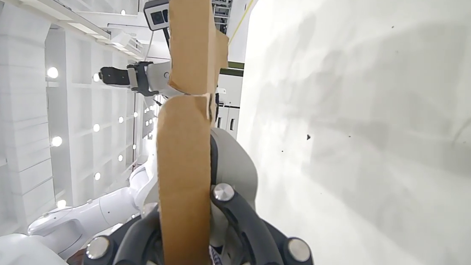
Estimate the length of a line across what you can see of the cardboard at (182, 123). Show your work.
Physical size ≈ 2.0 cm
Edges: (158, 121), (210, 126)
Size in pixels = sqrt((210 - 158)^2 + (126 - 121)^2) = 52 px
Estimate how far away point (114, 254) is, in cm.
7.1
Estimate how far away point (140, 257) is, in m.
0.065
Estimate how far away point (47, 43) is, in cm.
428.2
